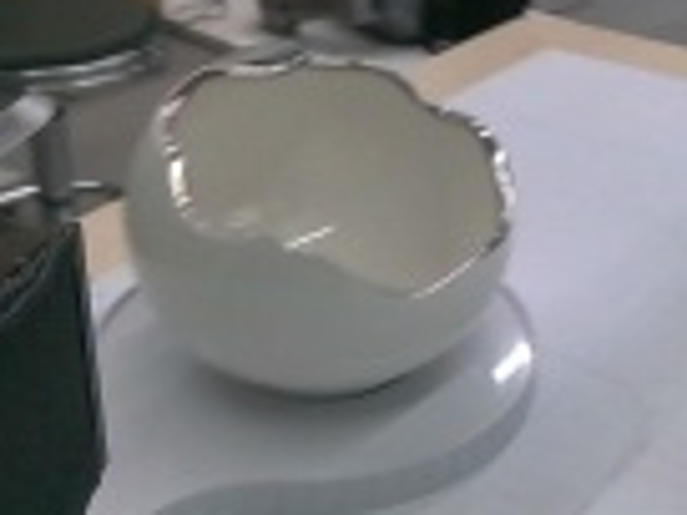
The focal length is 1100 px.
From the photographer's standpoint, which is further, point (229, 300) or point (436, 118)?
point (436, 118)

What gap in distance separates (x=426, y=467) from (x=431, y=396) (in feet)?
0.114

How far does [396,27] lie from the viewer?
248.9 cm

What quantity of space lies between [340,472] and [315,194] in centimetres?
12.1

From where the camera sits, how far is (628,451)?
15.16 inches

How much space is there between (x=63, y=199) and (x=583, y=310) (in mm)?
1190

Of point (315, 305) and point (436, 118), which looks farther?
point (436, 118)

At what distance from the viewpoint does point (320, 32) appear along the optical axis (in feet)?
8.476

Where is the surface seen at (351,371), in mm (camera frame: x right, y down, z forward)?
(4, 37, 363)

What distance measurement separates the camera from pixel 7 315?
8.0 cm

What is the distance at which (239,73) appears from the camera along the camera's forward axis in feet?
1.275

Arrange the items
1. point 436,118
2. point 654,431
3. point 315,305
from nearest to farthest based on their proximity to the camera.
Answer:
point 315,305
point 654,431
point 436,118

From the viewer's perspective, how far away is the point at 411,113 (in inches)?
16.83

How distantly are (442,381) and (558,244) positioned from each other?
0.464 ft

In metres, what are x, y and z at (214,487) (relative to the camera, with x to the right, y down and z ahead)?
(-0.040, 0.073, 0.357)

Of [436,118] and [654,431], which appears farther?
[436,118]

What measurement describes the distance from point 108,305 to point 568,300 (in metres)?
0.195

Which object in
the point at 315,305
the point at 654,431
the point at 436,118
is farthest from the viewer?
the point at 436,118

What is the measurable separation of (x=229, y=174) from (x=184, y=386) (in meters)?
0.079

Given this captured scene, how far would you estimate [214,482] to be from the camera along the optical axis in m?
0.359

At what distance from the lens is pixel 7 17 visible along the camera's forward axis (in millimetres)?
1401

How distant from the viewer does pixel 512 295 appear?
453 mm

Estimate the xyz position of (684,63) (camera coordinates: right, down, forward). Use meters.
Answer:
(0.252, -0.144, 0.783)
